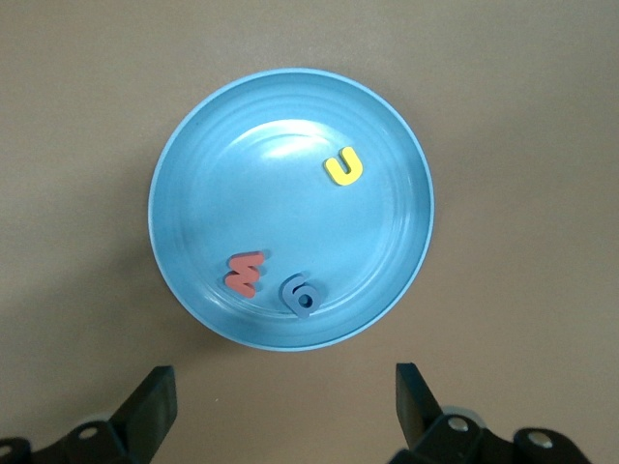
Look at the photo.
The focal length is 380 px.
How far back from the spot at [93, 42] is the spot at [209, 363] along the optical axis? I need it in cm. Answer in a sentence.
The difference in camera distance, the spot at [209, 363] minus the spot at [93, 42], is 6.4 centimetres.
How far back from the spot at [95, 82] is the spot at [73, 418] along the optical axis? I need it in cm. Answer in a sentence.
The difference in camera distance, the spot at [73, 418] minus the spot at [95, 82], is 4.8 centimetres.
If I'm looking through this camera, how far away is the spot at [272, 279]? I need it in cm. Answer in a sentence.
Relative to the camera, the spot at [272, 279] sits at a depth of 28.5 centimetres.
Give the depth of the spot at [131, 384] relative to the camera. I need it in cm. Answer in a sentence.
The estimated depth of the spot at [131, 384] from the camera is 29.0 centimetres.
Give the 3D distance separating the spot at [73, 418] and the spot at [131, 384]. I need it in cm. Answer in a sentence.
The actual distance between the spot at [73, 418] and the spot at [131, 384] is close to 5.1 centimetres.
